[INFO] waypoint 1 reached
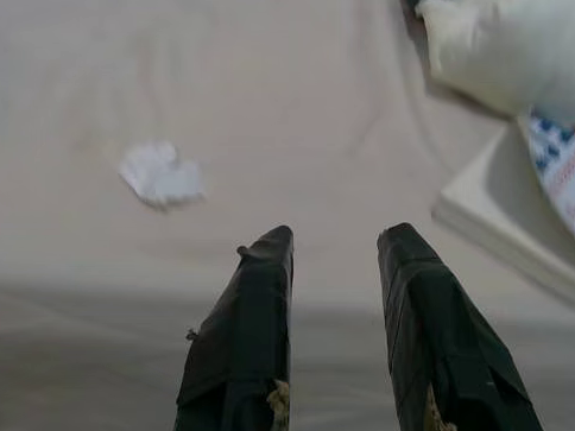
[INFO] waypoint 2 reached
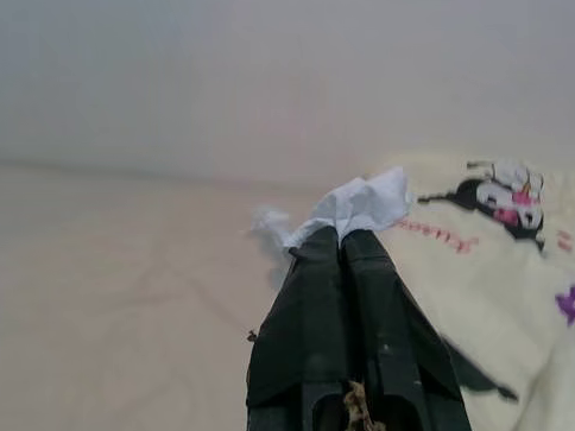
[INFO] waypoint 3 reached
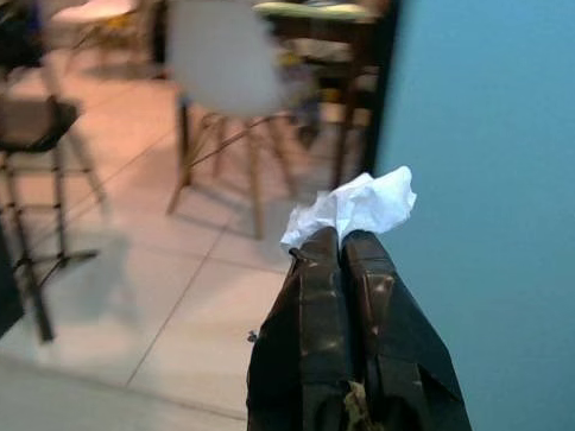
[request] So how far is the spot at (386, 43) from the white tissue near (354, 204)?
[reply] 47.7cm
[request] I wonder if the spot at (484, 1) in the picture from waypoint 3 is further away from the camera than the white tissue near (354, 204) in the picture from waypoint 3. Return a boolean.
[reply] True
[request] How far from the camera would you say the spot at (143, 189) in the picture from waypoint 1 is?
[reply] 33.8cm
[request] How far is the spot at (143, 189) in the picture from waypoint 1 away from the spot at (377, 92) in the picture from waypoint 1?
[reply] 22.1cm
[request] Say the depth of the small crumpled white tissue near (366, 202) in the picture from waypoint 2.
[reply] 11.6cm
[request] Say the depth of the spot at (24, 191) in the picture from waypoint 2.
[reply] 89.2cm
